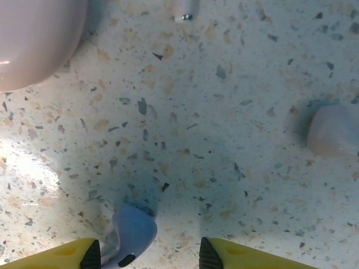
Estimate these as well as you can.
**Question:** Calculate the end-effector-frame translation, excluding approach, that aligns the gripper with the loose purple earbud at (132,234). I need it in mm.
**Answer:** 6 left and 7 up

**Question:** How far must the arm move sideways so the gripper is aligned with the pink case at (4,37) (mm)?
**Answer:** 34 left

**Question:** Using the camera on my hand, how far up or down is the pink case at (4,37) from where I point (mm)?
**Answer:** 70 up

